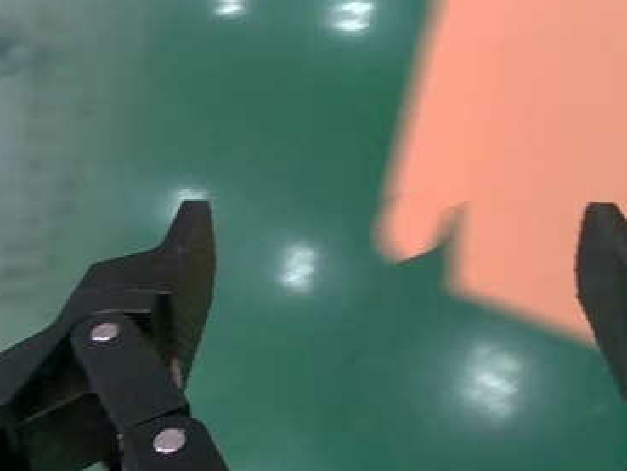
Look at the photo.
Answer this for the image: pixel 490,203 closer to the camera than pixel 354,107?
yes
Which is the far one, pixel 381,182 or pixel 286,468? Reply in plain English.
Pixel 286,468, by depth.
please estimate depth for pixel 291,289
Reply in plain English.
About 58.5 centimeters from the camera.
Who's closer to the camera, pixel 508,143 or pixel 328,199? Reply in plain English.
Pixel 508,143 is closer to the camera.
